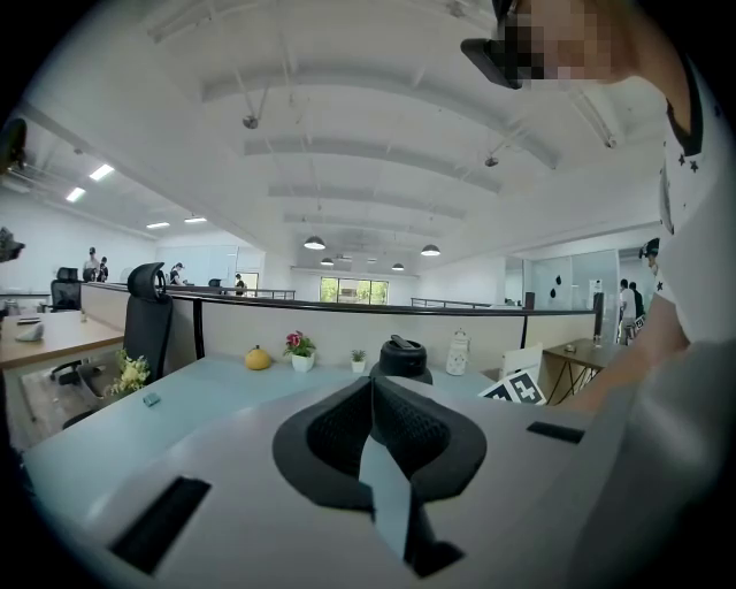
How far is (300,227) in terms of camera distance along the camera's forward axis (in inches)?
217.04

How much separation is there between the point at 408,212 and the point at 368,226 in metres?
1.344

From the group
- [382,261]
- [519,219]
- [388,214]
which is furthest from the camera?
[382,261]

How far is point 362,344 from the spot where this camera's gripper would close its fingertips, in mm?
627

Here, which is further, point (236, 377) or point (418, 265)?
point (418, 265)

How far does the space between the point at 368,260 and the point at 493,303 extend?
4595 mm

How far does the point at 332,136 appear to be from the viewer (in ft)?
7.711

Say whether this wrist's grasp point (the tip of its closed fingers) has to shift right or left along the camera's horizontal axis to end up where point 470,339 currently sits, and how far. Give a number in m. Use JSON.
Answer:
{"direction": "right", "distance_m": 0.521}

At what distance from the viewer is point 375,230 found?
5.880 m

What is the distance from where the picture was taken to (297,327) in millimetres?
675

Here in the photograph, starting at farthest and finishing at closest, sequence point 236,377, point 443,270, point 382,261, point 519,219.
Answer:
point 382,261, point 443,270, point 519,219, point 236,377

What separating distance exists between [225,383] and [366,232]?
6153 mm

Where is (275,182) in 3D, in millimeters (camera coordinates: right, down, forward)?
(-2225, -2696, 3501)

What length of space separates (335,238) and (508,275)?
6.062 metres

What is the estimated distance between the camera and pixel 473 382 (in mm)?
571

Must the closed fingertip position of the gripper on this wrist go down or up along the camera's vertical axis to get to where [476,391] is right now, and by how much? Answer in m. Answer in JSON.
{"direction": "down", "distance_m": 0.293}

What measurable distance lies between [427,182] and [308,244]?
307.8 centimetres

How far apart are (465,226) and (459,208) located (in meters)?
0.698

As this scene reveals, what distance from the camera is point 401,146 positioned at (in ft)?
8.304

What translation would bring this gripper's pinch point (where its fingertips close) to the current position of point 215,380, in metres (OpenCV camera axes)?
(-0.510, 0.236, 0.319)

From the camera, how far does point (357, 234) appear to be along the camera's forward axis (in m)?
6.166

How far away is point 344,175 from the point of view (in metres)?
3.434

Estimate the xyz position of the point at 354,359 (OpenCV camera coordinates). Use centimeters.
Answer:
(-5.0, 26.5, 66.5)

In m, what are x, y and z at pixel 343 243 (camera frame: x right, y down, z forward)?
(-0.941, -1.967, 6.633)

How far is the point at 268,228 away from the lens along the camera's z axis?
429.5cm

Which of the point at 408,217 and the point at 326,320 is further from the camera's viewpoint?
the point at 408,217

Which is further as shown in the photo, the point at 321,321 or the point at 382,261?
the point at 382,261
